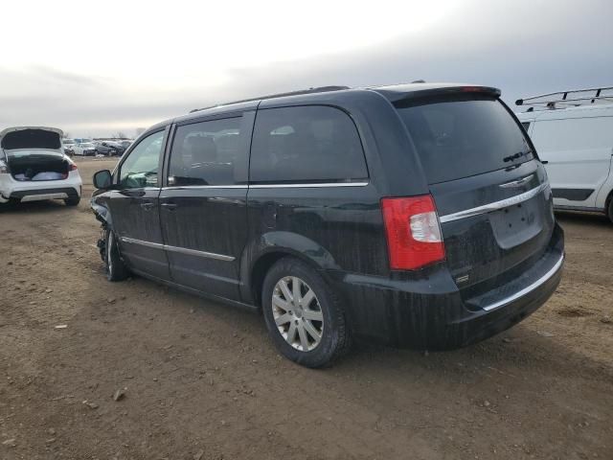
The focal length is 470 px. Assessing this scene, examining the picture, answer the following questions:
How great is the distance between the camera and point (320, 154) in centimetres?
298

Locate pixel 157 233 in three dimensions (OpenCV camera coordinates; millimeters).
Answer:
(-1400, 32, 4430)

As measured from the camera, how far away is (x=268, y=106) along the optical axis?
11.1ft

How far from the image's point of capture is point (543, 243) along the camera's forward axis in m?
3.24

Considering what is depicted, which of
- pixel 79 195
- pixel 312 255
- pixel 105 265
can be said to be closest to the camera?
pixel 312 255

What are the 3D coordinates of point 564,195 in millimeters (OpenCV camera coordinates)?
(4359, -590, 7961)

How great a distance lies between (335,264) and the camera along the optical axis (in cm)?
285

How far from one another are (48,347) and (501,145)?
3.76m

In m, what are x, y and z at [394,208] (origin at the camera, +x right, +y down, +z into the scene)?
(0.48, -0.12, 2.56)

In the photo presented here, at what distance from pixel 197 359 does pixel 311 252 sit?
129cm

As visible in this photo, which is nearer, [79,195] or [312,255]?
[312,255]

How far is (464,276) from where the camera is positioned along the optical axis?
8.62 feet

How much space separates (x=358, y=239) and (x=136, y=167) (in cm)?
302

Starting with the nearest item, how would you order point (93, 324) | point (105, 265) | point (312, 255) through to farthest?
point (312, 255), point (93, 324), point (105, 265)

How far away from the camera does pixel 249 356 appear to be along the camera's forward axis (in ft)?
11.5

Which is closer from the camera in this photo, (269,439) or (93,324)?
(269,439)

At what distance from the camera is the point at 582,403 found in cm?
270

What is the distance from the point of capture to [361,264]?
2732 millimetres

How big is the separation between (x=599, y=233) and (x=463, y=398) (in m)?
5.59

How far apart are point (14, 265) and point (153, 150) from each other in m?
3.34

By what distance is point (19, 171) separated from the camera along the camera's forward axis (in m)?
11.0

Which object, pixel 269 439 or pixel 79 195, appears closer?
pixel 269 439

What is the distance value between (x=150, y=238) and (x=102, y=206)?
1352 mm
